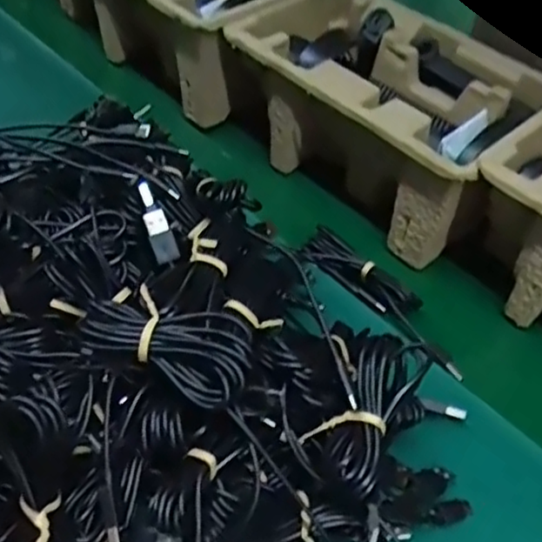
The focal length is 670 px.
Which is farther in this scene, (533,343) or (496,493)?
(533,343)

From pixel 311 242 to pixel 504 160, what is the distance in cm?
14.2

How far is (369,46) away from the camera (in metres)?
0.535

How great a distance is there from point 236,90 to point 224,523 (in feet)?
1.182

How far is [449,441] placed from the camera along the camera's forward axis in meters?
0.398

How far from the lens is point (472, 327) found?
0.486 m

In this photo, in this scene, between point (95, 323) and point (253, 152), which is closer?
point (95, 323)

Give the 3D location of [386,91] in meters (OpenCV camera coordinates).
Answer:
(0.081, -0.126, 0.467)

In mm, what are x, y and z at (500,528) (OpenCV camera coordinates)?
(122, 136, 371)

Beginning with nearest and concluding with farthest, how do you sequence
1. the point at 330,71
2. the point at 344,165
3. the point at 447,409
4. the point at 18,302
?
1. the point at 18,302
2. the point at 447,409
3. the point at 330,71
4. the point at 344,165

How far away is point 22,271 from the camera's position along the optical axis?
14.26 inches

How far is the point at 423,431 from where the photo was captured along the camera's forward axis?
0.397 metres

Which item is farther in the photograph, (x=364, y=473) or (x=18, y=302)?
(x=18, y=302)

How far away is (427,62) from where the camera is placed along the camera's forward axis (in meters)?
0.526

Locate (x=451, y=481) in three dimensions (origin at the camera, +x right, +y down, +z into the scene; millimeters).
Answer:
(99, 116, 383)

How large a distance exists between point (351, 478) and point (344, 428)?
0.084 ft

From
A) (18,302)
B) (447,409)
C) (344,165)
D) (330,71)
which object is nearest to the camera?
(18,302)

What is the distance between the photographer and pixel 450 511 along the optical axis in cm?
37.4

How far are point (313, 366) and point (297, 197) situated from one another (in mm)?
240

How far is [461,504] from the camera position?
37.7cm

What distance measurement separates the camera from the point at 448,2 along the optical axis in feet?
2.754

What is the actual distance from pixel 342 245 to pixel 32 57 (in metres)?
0.434

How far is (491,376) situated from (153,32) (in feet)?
1.322
